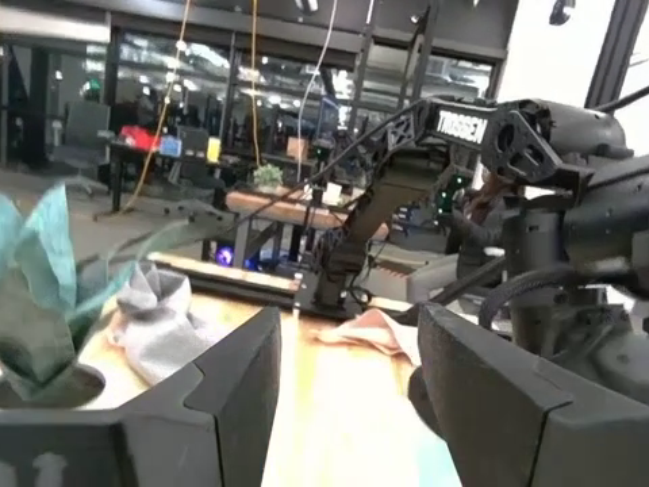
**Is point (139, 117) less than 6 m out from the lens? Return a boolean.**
true

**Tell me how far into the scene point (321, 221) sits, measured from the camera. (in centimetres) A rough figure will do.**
About 203 cm.

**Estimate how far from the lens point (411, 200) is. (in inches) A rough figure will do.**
Somewhere near 23 in.

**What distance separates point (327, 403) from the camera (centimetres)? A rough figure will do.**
Depth: 53 cm.

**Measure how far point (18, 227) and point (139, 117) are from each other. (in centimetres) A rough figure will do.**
Somewhere around 445 cm.

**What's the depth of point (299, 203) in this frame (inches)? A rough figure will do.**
It's 84 in away.

